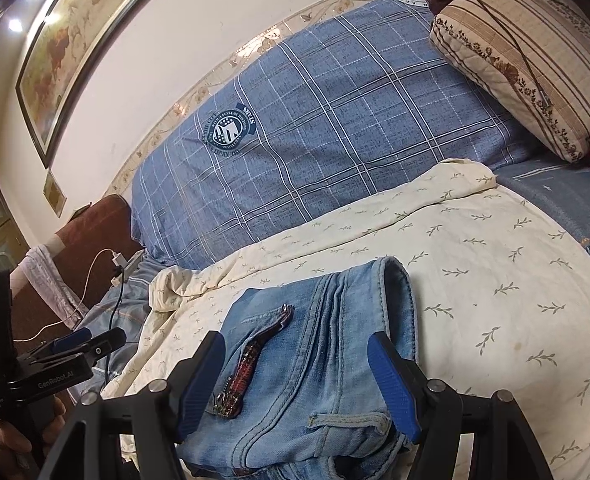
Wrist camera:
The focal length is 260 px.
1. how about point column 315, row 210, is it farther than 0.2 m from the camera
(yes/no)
yes
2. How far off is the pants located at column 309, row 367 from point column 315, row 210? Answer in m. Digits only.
0.393
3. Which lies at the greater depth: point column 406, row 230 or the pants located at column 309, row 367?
point column 406, row 230
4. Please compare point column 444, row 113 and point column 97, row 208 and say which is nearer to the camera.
point column 444, row 113
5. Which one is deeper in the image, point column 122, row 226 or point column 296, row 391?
point column 122, row 226
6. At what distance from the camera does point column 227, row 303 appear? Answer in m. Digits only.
0.457
